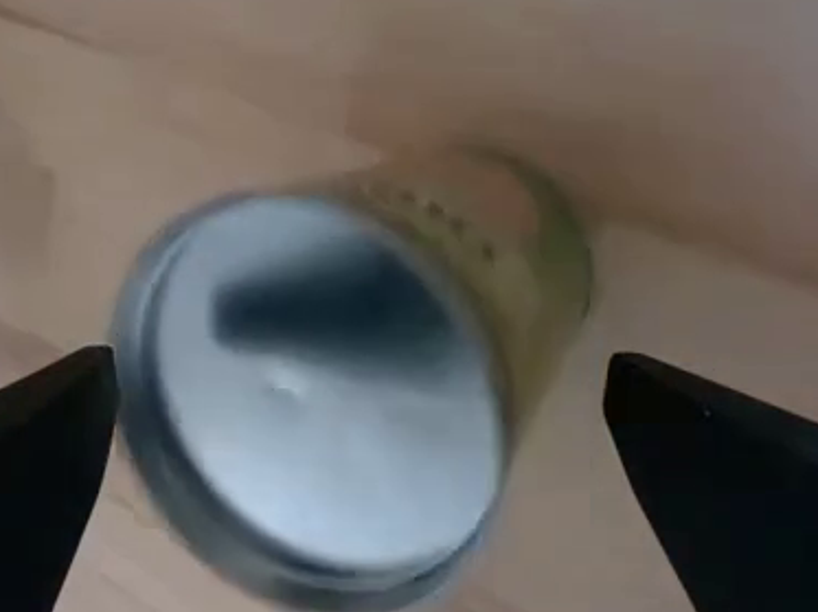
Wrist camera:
<question>How much up or down, in tool terms, separates the jaws' aim from the olive-labelled silver-topped can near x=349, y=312?</question>
<answer>1.2 cm up</answer>
<question>How far left or right of the fingertips is the olive-labelled silver-topped can?</question>
<answer>0.5 cm to the left</answer>
<question>So how far away from us is the olive-labelled silver-topped can in this picture?</question>
<answer>approximately 10.7 cm</answer>
